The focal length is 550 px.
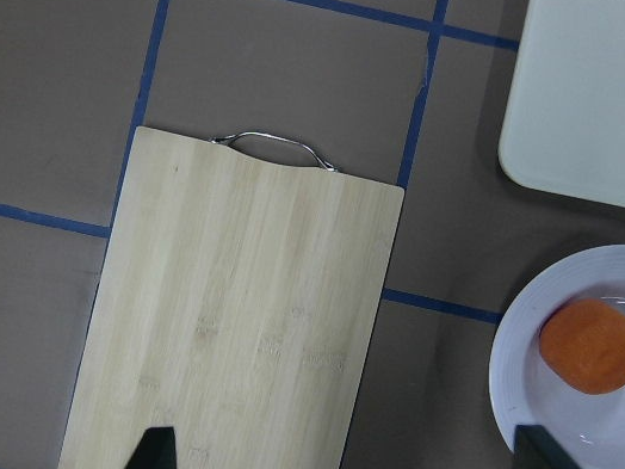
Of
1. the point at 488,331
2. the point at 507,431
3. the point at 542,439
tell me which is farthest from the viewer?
the point at 488,331

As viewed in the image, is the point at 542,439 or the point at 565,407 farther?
the point at 565,407

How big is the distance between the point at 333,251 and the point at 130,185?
0.188 metres

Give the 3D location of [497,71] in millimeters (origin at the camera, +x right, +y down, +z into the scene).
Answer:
(164, -145, 498)

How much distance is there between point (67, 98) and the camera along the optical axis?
491mm

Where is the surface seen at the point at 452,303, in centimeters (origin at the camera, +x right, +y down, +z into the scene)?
(12.6, 6.2, 50.1)

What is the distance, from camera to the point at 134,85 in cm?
49.2

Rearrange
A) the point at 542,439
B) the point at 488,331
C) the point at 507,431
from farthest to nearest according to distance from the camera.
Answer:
the point at 488,331, the point at 507,431, the point at 542,439

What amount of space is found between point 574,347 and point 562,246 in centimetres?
9.4

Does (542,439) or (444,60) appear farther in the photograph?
(444,60)

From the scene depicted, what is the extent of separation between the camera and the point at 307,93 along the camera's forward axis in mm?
495

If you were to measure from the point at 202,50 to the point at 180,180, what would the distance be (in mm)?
118

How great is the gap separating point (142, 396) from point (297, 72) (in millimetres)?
320

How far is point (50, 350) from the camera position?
1.615 ft

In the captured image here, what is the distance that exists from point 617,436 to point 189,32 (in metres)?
0.525

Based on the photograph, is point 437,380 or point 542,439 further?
point 437,380

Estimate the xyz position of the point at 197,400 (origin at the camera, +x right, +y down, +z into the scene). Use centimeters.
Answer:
(-10.2, 14.7, 48.6)

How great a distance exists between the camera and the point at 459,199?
1.637 feet

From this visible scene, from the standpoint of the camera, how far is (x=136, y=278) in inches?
19.11

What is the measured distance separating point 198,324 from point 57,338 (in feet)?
0.427

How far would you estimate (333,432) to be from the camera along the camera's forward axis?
0.491 meters

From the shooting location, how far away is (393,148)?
0.497 metres

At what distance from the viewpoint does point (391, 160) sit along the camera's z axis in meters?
0.497
